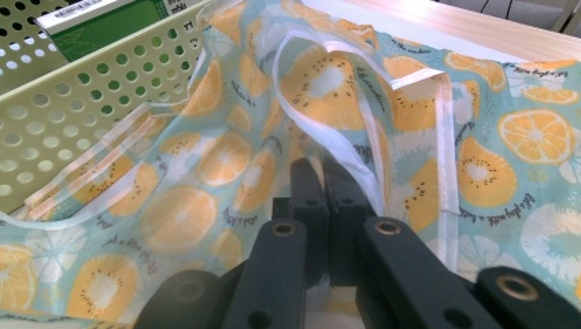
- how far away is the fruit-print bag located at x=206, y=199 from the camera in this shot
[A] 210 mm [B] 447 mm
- A
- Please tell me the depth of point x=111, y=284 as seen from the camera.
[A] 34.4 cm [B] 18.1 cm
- B
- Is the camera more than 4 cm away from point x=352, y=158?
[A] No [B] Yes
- B
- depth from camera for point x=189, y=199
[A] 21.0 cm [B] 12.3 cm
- A
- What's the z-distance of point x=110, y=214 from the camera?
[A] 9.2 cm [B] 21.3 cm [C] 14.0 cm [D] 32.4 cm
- B
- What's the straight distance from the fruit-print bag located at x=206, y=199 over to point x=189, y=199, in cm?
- 1.2 cm
